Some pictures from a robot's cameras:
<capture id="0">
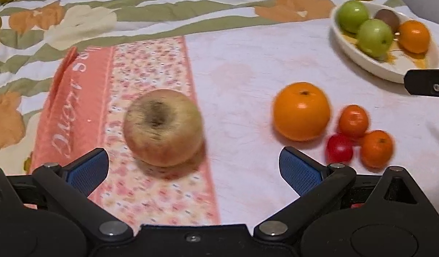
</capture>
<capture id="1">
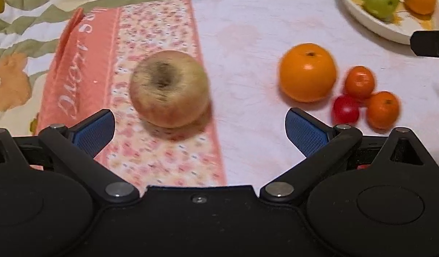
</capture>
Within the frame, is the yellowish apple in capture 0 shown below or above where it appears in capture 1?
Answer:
below
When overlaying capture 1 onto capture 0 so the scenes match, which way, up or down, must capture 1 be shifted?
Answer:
down
